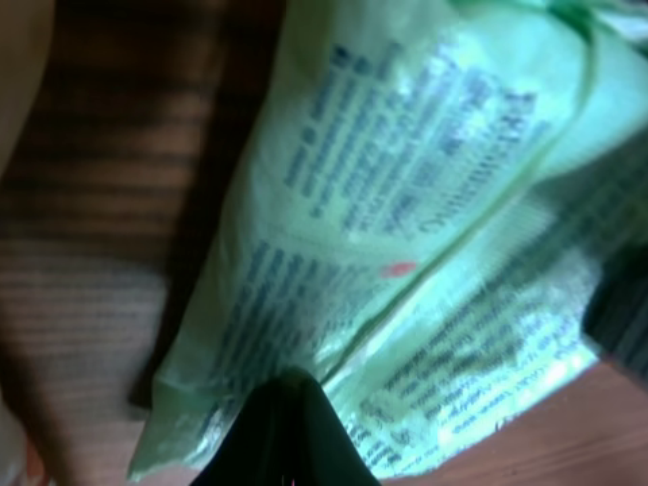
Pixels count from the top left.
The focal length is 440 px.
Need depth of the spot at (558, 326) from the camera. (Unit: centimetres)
The spot at (558, 326) sits about 11.1 cm away.
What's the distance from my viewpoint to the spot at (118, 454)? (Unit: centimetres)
Estimated at 11.4 cm.
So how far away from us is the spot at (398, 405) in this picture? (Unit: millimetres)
Looks like 116 mm.
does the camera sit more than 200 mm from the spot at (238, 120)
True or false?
False.
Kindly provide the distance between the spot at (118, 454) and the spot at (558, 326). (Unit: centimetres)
11.9 cm
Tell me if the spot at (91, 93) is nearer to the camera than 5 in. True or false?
True.
